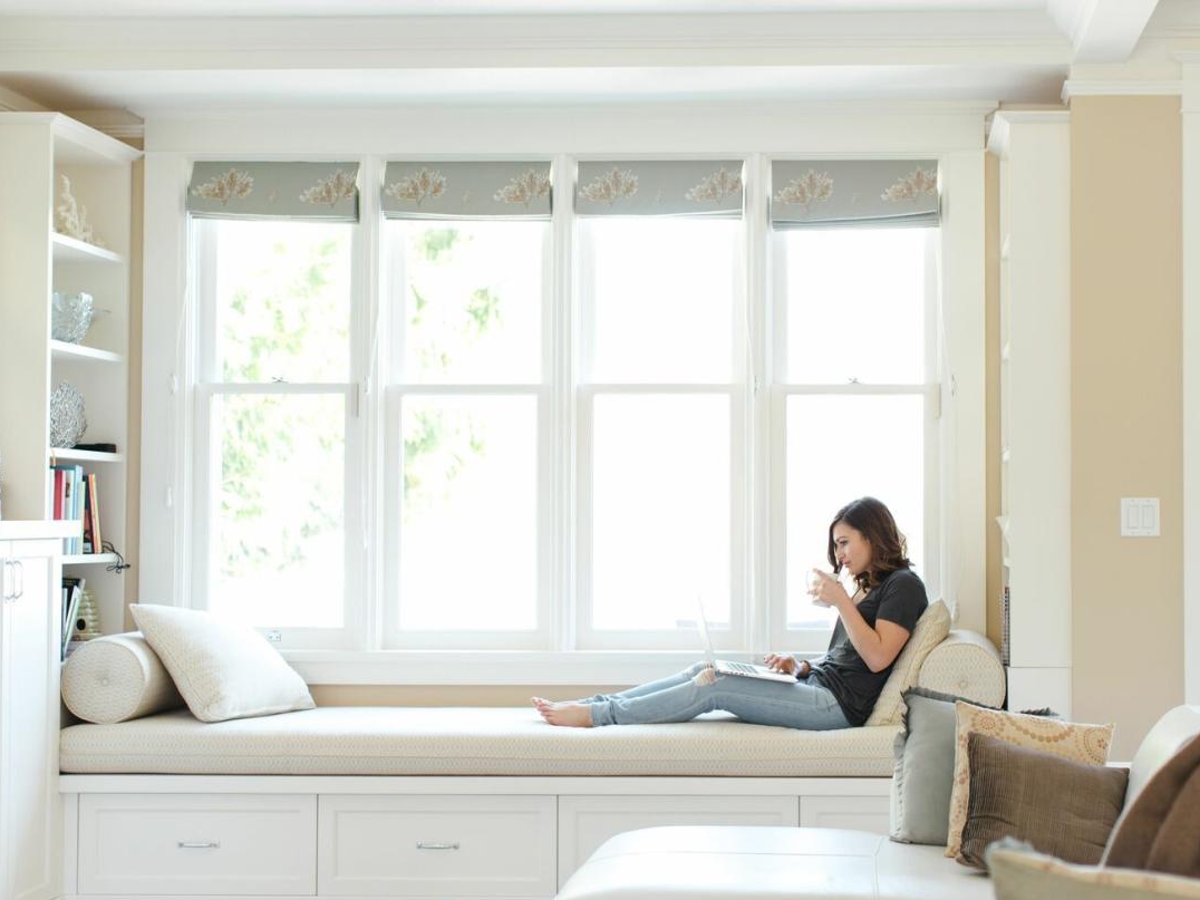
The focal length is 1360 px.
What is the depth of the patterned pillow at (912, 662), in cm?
382.0
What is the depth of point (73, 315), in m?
4.191
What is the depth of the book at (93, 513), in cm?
429.7
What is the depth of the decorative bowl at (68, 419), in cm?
422.3
